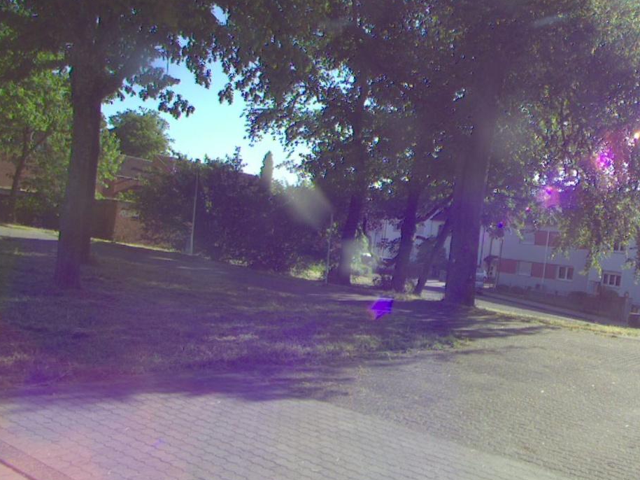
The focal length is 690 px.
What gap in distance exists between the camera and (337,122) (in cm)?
3093

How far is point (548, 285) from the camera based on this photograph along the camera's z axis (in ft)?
184

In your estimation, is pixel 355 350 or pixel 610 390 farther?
pixel 355 350

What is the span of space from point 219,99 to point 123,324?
2889mm

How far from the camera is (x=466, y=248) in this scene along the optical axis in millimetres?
18632

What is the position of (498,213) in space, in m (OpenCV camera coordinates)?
(7.24, -1.06, 27.35)

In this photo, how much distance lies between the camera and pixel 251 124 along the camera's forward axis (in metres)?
28.1

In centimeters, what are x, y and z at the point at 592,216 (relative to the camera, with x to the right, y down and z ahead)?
(889, -77, 2152)

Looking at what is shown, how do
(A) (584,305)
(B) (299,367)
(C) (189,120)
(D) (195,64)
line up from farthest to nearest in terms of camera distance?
1. (A) (584,305)
2. (C) (189,120)
3. (D) (195,64)
4. (B) (299,367)

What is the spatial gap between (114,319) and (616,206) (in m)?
17.6

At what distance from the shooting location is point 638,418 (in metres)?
7.07

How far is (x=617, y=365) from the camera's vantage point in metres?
10.7

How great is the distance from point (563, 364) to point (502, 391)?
3.04 m

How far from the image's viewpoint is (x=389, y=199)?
114 feet

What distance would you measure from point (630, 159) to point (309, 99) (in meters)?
13.8

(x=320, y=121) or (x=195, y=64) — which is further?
(x=320, y=121)

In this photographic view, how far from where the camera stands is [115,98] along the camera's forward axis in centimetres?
1330

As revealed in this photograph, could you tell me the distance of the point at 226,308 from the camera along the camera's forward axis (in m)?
11.8

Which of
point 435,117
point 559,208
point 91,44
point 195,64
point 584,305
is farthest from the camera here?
point 584,305

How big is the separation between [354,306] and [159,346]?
809 cm

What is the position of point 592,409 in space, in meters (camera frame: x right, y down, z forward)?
(3.03, 1.82, 7.27)

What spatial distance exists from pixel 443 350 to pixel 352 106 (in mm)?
18636

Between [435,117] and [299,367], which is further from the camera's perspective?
[435,117]
